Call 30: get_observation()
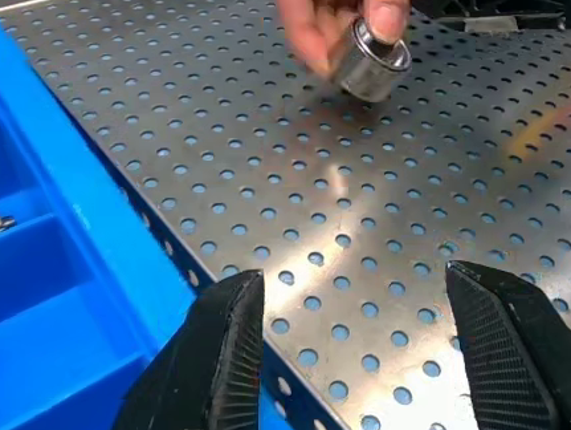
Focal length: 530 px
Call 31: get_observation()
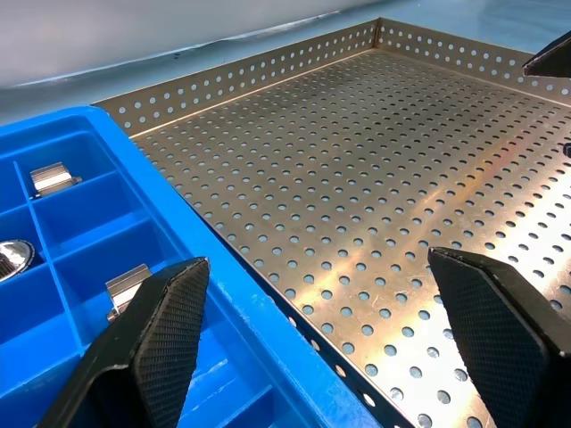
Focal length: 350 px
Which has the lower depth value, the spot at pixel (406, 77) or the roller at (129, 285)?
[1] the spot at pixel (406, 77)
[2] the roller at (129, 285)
[2] the roller at (129, 285)
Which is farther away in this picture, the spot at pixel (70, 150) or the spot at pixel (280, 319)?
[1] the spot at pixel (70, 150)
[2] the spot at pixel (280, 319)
[1] the spot at pixel (70, 150)
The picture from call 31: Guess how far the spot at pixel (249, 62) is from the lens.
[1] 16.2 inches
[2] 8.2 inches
[1] 16.2 inches
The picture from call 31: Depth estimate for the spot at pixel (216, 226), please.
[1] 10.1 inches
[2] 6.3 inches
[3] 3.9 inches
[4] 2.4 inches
[1] 10.1 inches
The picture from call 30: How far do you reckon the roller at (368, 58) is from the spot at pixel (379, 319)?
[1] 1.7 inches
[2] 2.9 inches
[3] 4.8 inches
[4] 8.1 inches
[3] 4.8 inches
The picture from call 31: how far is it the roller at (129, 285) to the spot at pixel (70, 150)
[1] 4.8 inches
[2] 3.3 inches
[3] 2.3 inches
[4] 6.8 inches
[1] 4.8 inches
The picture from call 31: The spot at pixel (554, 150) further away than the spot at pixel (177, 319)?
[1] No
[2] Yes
[2] Yes
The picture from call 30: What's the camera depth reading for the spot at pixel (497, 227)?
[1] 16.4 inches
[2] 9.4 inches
[2] 9.4 inches
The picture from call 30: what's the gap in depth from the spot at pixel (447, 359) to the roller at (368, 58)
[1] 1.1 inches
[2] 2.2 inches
[2] 2.2 inches
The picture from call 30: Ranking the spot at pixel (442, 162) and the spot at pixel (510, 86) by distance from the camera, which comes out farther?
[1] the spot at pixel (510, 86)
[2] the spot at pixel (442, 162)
[1] the spot at pixel (510, 86)
